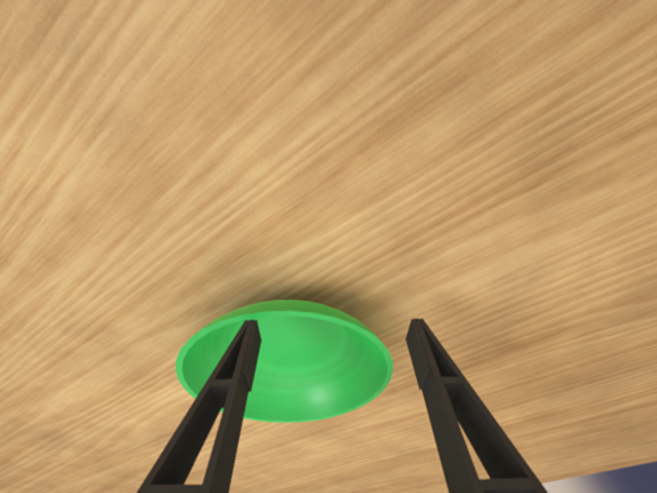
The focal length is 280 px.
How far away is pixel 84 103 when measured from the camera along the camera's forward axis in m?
0.087

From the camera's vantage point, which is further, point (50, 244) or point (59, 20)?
point (50, 244)

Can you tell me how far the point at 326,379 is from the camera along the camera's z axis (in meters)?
0.179

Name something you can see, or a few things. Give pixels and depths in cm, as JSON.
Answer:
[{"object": "bowl", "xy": [295, 361], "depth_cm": 17.6}]

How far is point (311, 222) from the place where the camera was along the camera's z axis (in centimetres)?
11.8

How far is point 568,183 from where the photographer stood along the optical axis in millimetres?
112

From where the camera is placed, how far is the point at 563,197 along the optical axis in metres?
0.116

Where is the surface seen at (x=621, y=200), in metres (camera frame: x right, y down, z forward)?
(0.126, -0.020, 0.119)

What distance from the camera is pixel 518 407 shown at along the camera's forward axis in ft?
0.803

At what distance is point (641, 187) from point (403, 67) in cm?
11.5

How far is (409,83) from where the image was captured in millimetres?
88

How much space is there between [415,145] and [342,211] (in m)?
0.037

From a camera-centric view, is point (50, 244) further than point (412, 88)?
Yes

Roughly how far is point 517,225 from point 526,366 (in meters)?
0.137

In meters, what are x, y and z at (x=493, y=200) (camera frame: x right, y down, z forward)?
(0.069, -0.019, 0.116)

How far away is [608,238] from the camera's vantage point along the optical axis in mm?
131

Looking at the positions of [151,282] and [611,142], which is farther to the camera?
[151,282]

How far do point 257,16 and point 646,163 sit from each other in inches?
5.96
